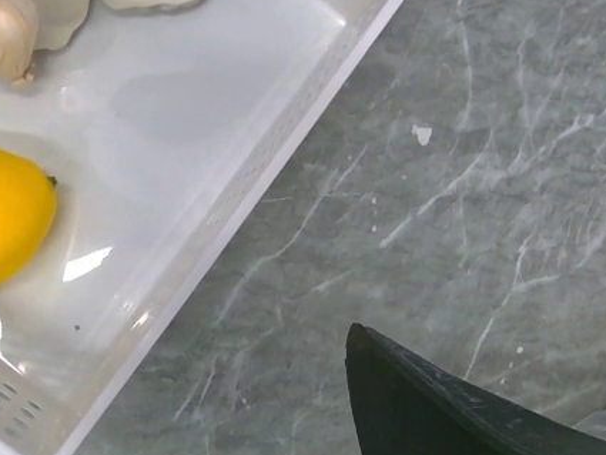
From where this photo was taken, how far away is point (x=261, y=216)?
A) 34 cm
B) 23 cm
A)
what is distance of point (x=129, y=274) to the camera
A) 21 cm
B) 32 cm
B)
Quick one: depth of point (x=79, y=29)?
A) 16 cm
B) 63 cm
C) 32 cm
C)
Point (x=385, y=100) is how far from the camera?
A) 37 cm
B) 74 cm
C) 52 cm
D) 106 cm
A)
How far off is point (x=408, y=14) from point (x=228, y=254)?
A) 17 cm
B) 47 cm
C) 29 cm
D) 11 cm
A)
